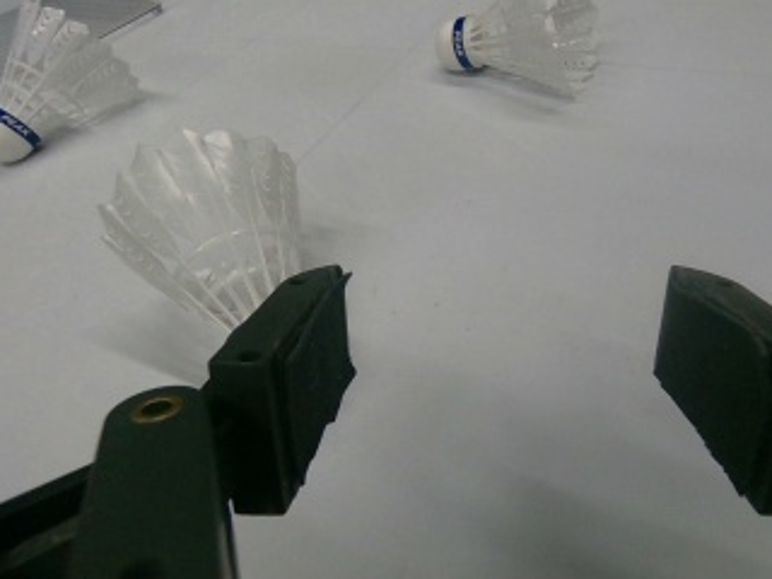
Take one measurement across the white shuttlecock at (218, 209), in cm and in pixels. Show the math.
True span ≈ 5.5 cm
Opposite edges: (161, 288), (269, 140)
Span in the image = sqrt((269 - 161)^2 + (288 - 140)^2) = 183 px
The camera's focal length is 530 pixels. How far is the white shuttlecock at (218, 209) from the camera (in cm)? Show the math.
Depth = focal length * true span / span in the image = 530 * 5.5 / 183 = 15.9 cm
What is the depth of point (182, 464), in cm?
5.7
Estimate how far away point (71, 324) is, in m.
0.19
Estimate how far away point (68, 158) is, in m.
0.27
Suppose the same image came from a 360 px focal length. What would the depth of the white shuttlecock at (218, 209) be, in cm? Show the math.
Depth = focal length * true span / span in the image = 360 * 5.5 / 183 = 10.8 cm
